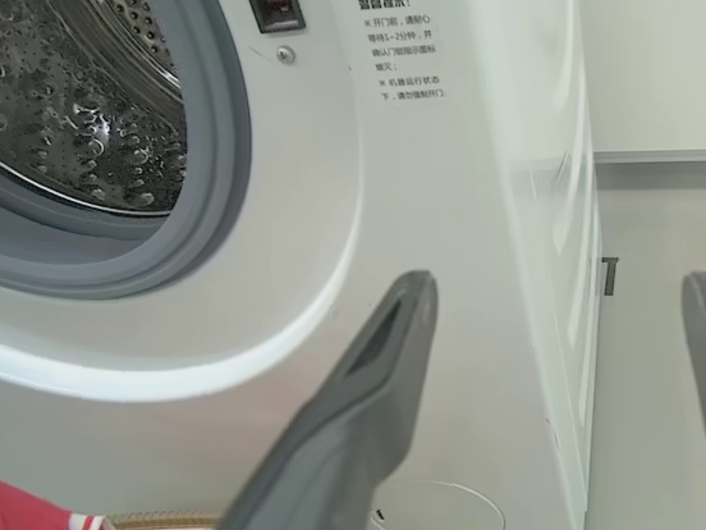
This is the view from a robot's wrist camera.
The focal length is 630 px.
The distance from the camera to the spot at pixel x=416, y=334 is 9 centimeters.
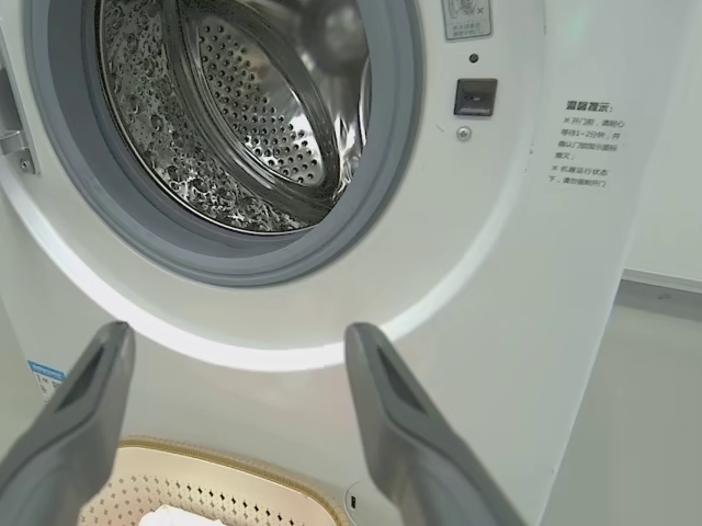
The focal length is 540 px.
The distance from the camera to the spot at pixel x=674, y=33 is 28 centimeters.
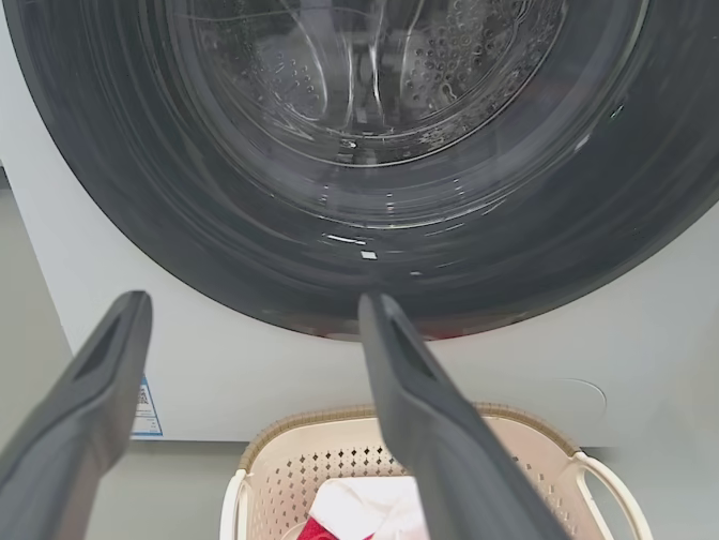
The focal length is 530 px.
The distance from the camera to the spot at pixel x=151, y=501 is 53 centimeters.
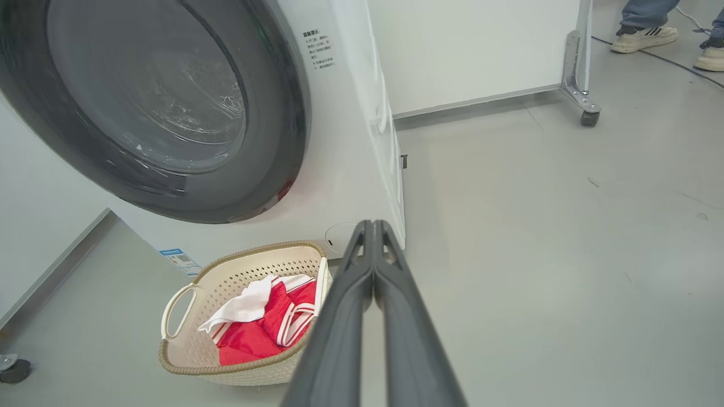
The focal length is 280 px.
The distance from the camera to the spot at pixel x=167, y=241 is 61 centimeters.
